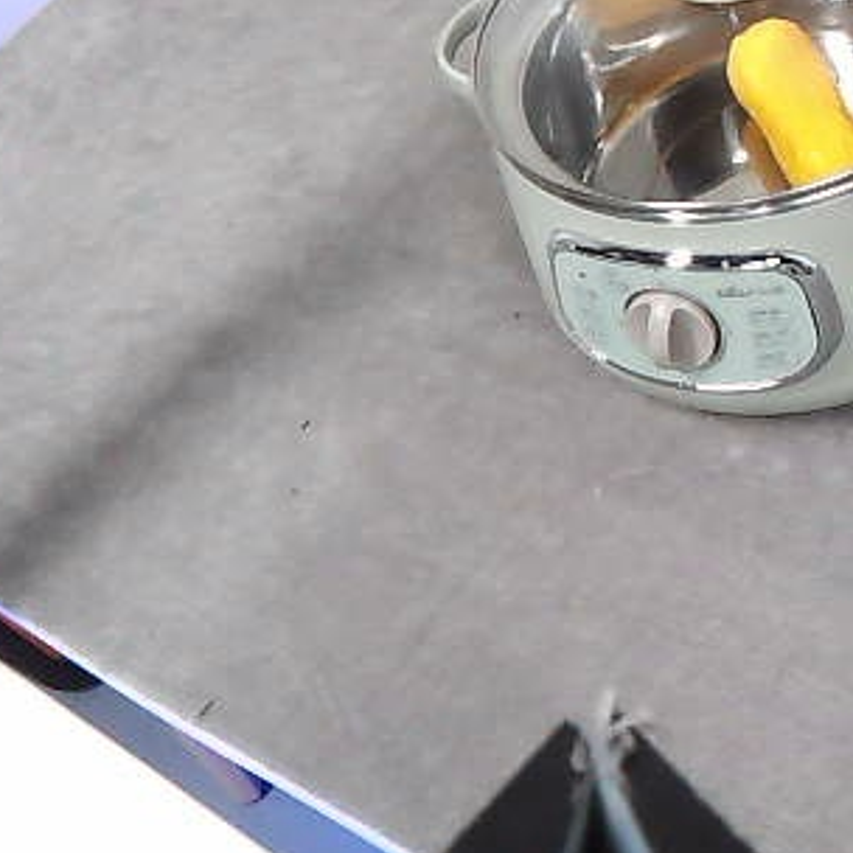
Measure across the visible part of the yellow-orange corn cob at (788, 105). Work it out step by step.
Physical size ≈ 3.8 cm
Opposite edges: (755, 123), (834, 81)
Size in pixels = √((834 - 755)² + (123 - 81)²) = 89 px
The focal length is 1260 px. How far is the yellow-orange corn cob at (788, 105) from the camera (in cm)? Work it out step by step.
Distance = focal length × physical size / size in pixels = 1260 × 3.8 / 89 = 53.8 cm
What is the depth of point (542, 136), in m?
0.549
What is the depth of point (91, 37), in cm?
89.2
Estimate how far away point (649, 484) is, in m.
0.559
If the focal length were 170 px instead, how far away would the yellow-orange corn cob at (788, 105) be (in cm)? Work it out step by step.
Distance = focal length × physical size / size in pixels = 170 × 3.8 / 89 = 7.3 cm
